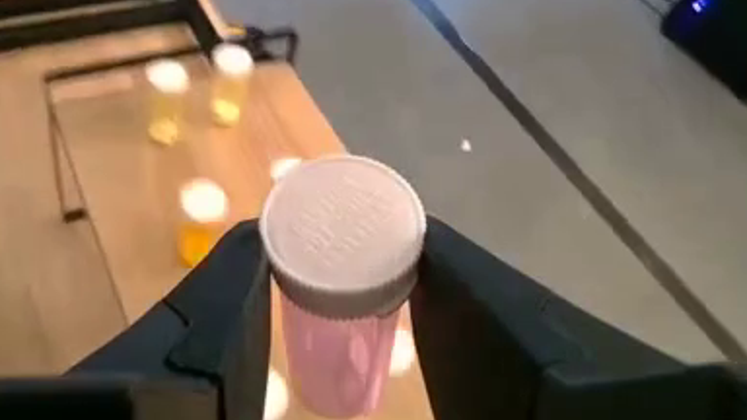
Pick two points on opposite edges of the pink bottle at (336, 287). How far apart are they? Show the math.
Physical size ~ 2.1 cm
Endpoints: (280, 299), (415, 272)
Apparent size = sqrt((415 - 280)**2 + (299 - 272)**2) = 138 px
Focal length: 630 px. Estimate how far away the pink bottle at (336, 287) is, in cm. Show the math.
Depth = focal length * physical size / apparent size = 630 * 2.1 / 138 = 9.6 cm
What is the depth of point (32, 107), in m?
0.642
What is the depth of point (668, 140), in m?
2.116
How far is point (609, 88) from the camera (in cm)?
223.4
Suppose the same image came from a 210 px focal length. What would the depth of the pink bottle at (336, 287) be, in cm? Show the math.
Depth = focal length * physical size / apparent size = 210 * 2.1 / 138 = 3.2 cm
